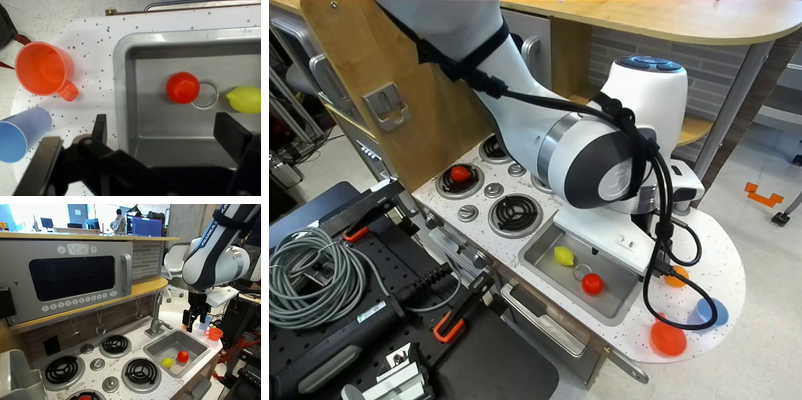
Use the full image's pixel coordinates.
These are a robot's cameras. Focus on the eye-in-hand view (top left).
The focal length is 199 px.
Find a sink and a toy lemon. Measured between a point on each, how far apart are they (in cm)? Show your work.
Sink: pixel (121, 81), depth ≈ 24.7 cm
Toy lemon: pixel (249, 99), depth ≈ 25.5 cm
Gap across the image ≈ 16.6 cm
Depth gap = 25.5 − 24.7 = 0.8 cm
Total distance = √(gap across the image² + depth gap²) = √(16.6² + 0.8²) = 16.6 cm
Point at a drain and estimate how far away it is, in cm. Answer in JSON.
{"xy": [207, 94], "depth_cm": 29.4}
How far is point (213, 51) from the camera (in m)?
0.281
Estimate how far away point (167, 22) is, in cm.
22.5
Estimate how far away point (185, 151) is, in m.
0.283
